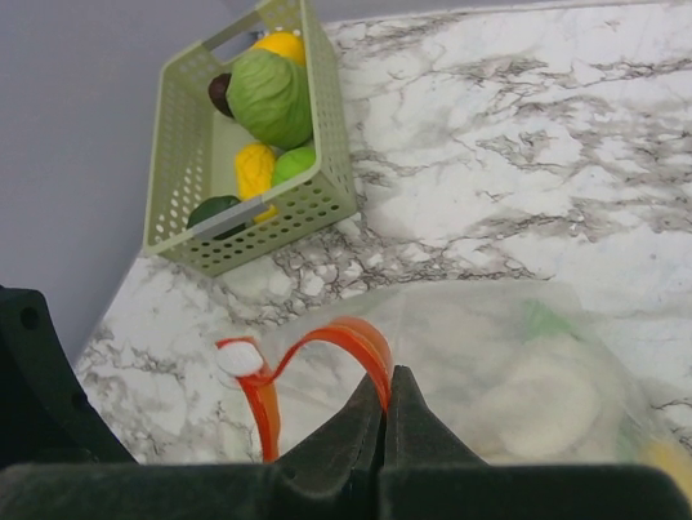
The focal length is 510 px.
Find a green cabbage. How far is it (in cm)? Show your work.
Pixel: (269, 102)
Endpoints: (264, 49), (272, 144)
Span in pixels = √((272 − 264)² + (144 − 49)²) = 95 px
Real span ≈ 9.3 cm
Distance = focal length × real span / span in pixels = 510 × 9.3 / 95 = 49.9 cm
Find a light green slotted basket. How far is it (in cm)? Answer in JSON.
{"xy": [197, 142], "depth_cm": 62.9}
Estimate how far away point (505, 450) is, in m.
0.273
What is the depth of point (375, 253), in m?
0.480
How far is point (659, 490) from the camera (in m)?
0.033
